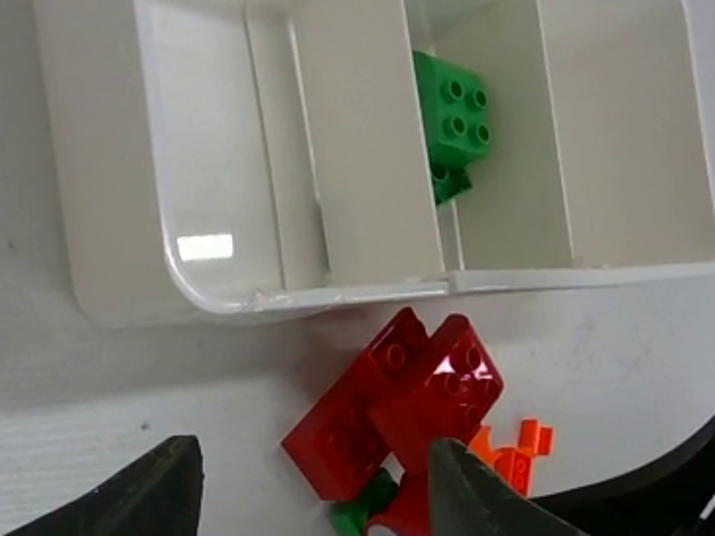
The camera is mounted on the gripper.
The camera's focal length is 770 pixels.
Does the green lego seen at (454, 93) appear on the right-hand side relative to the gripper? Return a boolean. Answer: True
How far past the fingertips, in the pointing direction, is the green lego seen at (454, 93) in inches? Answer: 8.7 inches
